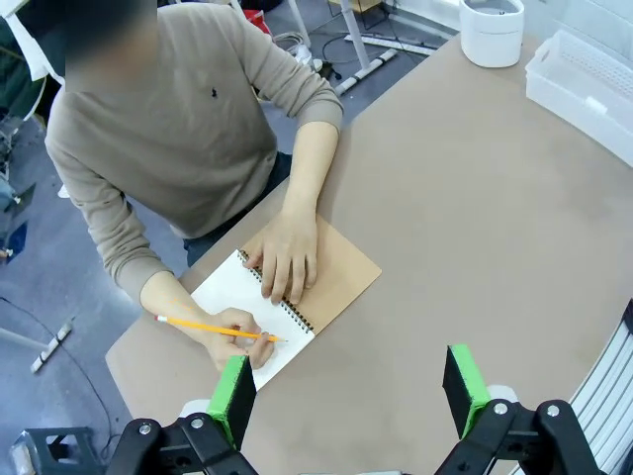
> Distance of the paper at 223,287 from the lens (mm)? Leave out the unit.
583
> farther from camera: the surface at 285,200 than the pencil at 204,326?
yes
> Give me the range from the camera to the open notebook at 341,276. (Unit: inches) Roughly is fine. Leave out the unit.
21
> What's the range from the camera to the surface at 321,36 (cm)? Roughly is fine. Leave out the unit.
230
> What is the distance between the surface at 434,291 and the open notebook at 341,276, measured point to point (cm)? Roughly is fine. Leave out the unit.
14
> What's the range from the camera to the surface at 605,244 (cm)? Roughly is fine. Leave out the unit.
43
